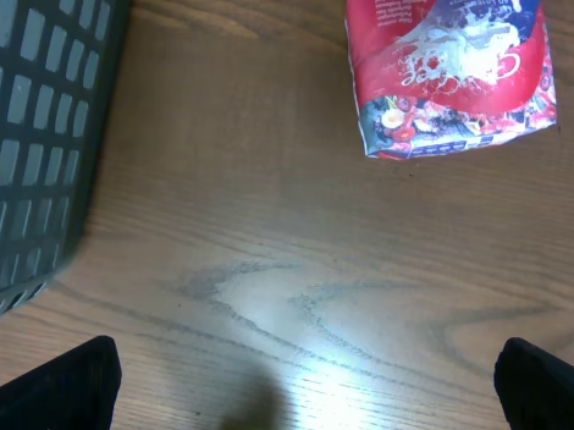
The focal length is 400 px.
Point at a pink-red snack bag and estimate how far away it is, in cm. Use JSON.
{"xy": [452, 55], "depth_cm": 26.1}
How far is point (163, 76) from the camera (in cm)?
33.6
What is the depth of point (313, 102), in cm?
33.0
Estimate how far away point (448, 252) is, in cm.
33.1
